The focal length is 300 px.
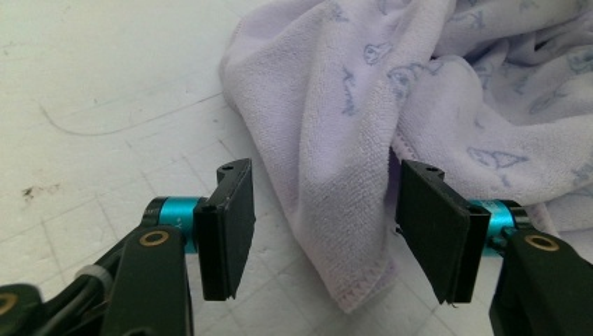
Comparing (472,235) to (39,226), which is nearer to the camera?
(472,235)

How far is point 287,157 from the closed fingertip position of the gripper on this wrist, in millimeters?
17

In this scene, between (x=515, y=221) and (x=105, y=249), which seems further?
(x=105, y=249)

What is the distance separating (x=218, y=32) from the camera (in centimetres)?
22.2

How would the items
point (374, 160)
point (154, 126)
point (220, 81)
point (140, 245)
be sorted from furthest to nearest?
1. point (220, 81)
2. point (154, 126)
3. point (374, 160)
4. point (140, 245)

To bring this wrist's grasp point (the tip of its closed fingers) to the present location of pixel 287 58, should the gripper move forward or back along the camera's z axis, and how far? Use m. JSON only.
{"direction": "forward", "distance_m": 0.026}

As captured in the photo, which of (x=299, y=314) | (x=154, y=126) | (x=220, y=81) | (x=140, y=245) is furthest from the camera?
(x=220, y=81)

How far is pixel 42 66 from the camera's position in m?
0.175

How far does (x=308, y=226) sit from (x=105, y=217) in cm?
8.6

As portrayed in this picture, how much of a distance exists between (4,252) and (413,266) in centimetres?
15.4

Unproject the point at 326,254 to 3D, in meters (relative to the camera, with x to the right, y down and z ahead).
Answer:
(0.009, 0.026, 0.091)

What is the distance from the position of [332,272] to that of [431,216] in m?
0.033

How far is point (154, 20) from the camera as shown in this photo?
0.727 ft

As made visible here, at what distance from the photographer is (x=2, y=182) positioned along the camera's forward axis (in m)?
0.126

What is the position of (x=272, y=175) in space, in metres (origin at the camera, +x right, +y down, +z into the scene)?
(-0.009, 0.003, 0.115)

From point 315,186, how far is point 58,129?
0.450 ft

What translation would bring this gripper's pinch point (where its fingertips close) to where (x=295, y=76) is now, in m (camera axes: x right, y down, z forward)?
(-0.010, -0.048, 0.022)

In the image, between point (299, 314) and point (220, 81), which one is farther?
point (220, 81)

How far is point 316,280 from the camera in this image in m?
0.117

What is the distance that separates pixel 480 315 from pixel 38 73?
0.818 feet

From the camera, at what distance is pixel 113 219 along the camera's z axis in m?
0.122

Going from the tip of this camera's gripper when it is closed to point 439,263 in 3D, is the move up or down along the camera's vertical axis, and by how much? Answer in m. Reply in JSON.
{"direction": "down", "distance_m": 0.017}

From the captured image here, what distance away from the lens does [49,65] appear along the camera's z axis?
0.578 feet

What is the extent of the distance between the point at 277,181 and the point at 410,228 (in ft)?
0.159

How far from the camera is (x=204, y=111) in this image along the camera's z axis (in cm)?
16.8

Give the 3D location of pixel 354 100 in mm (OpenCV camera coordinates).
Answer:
(20, -24, 106)

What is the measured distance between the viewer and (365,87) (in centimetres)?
11.2
